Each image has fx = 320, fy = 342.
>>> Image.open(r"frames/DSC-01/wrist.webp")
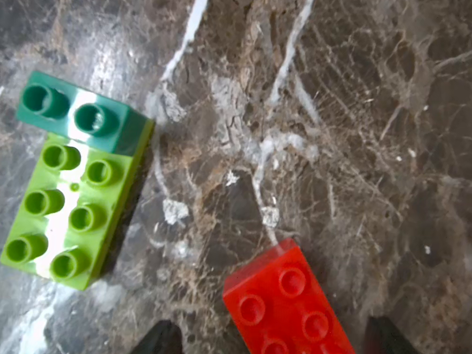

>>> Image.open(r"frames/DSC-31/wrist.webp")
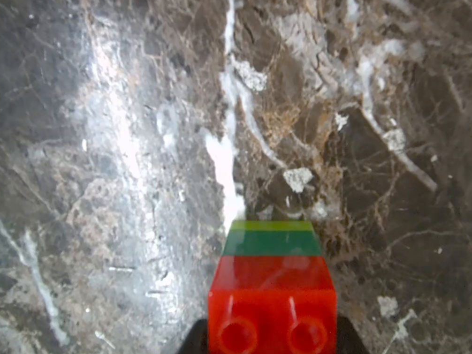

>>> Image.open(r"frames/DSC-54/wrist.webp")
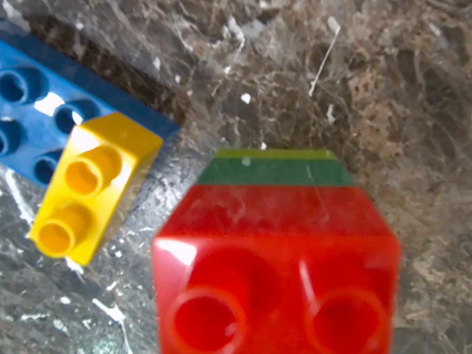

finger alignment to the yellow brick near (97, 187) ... left by 0.04m, up by 0.05m
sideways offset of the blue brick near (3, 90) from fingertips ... left by 0.07m
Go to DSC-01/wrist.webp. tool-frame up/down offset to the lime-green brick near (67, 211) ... up by 0.02m
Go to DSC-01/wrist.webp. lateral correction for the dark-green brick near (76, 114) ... left by 0.06m
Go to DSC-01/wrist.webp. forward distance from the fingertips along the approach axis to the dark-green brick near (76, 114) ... 0.03m
